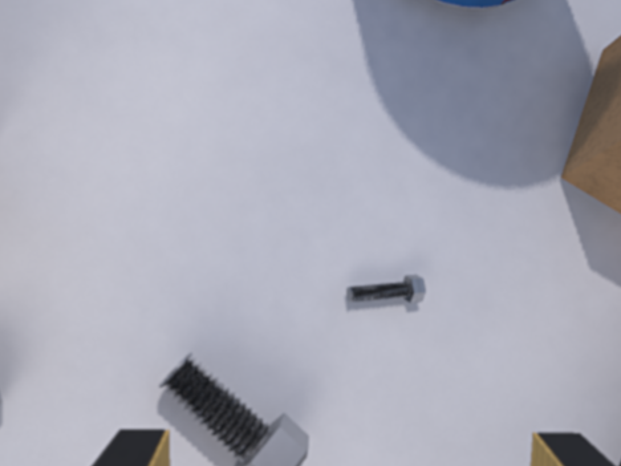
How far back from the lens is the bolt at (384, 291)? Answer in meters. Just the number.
0.170

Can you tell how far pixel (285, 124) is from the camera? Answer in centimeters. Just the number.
18.2

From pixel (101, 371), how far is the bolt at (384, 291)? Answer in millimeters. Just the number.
67

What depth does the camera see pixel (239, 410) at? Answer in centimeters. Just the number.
14.6

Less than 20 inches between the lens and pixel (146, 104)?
yes

